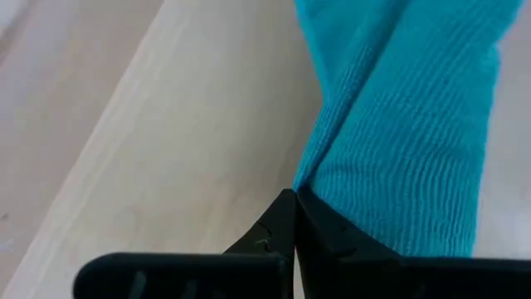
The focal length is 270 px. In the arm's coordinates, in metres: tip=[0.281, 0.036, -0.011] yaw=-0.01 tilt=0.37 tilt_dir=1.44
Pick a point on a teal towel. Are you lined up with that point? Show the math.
Teal towel: at (319, 179)
Where the gripper would land: (292, 199)
Offset right in the image: about 0.009 m
Offset up in the image: about 0.008 m
Image right, in the arm's axes = (cos(yaw), sin(yaw)) = (cos(-0.01), sin(-0.01)) = (1.000, -0.010)
Image up, in the arm's axes = (-sin(yaw), cos(yaw)) = (0.010, 1.000)
Move = offset right * image right + offset up * image up = 0.009 * (1.000, -0.010) + 0.008 * (0.010, 1.000) = (0.009, 0.008) m
Target = tip + move = (0.281, 0.036) + (0.009, 0.008) = (0.290, 0.044) m
Distance to move = sqrt(0.009^2 + 0.008^2) = 0.012 m
Lined up (within 0.02 m)? 0.012 < 0.02, so yes
